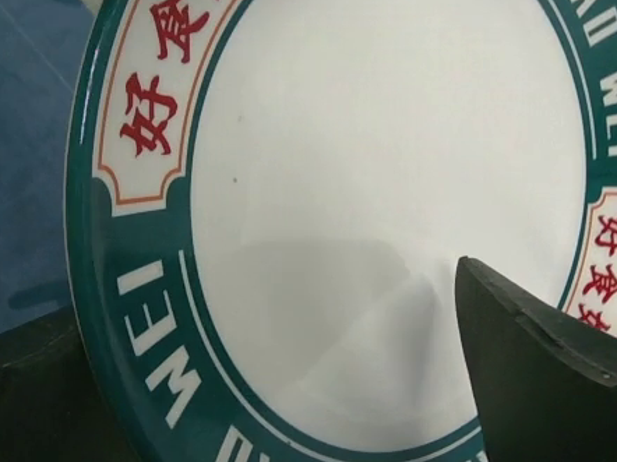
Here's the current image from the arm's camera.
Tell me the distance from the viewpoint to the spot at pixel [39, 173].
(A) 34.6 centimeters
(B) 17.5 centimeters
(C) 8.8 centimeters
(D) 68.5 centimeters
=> A
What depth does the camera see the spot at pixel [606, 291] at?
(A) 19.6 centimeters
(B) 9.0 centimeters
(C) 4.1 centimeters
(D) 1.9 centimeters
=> A
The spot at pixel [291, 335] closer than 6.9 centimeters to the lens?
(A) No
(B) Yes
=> A
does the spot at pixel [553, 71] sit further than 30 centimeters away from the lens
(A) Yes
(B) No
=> B
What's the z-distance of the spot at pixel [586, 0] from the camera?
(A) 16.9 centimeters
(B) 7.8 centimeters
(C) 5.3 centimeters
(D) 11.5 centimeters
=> A
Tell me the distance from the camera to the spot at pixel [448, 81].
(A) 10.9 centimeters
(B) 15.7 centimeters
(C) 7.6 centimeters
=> B
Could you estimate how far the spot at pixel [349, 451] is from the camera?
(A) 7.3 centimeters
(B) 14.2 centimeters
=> B
